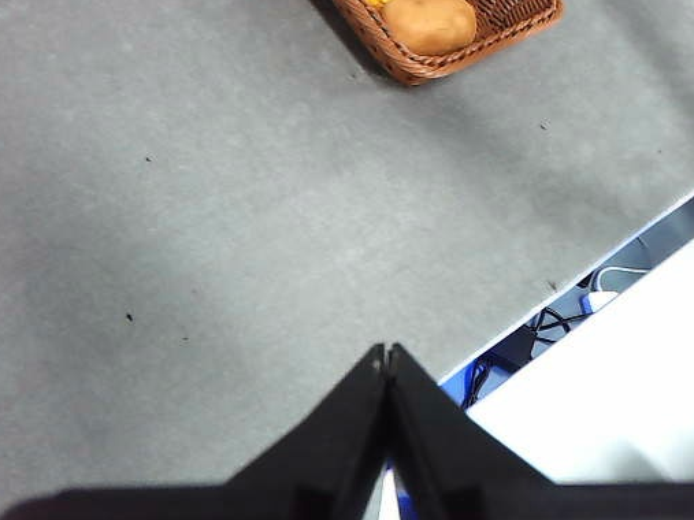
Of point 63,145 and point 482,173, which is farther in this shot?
point 482,173

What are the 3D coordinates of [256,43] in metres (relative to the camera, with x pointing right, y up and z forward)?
(-0.076, 0.183, 0.523)

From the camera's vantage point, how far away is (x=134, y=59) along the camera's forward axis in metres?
0.49

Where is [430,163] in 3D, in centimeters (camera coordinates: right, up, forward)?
(7.0, 8.1, 51.2)

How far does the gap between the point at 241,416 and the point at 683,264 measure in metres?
0.39

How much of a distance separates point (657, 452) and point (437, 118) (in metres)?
0.32

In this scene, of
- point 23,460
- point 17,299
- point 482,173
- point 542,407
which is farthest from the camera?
point 482,173

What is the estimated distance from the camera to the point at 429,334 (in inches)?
17.73

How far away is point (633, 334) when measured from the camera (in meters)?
0.49

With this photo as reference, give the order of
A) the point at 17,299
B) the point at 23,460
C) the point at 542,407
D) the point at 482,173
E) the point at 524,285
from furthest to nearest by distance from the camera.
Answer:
the point at 482,173
the point at 524,285
the point at 542,407
the point at 17,299
the point at 23,460

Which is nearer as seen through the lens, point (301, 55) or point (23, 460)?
point (23, 460)

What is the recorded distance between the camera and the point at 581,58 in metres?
0.60

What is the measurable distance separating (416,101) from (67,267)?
0.30m

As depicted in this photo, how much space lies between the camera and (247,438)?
0.40 metres

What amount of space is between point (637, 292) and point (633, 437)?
119 mm

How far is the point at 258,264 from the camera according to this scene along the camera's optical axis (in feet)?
1.46

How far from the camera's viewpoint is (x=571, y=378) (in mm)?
460

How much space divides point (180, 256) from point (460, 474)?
380 millimetres

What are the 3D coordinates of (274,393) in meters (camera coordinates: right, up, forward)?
(-0.047, -0.087, 0.413)

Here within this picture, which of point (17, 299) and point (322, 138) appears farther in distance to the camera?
point (322, 138)

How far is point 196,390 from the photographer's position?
1.326ft

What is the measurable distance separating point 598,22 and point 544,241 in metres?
0.28

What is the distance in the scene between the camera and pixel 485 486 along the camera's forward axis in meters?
0.06
